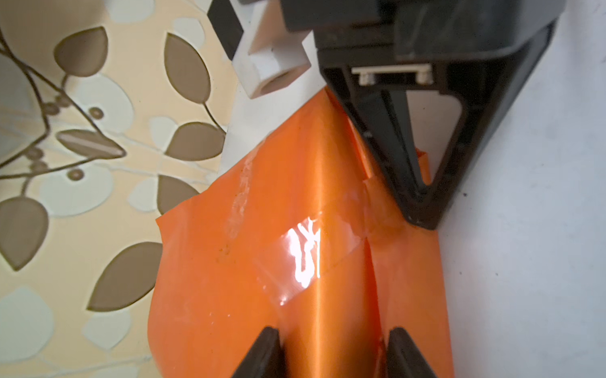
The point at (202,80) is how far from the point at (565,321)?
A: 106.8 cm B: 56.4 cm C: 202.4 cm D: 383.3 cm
B: 56.4 cm
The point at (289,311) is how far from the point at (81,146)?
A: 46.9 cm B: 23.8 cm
A: 46.9 cm
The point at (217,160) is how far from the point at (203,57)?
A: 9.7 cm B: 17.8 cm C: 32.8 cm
B: 17.8 cm
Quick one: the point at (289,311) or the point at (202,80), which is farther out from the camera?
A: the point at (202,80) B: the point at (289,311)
A: the point at (202,80)
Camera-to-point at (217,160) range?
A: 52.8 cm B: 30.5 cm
A: 52.8 cm
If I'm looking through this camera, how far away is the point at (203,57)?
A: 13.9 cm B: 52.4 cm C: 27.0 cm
B: 52.4 cm
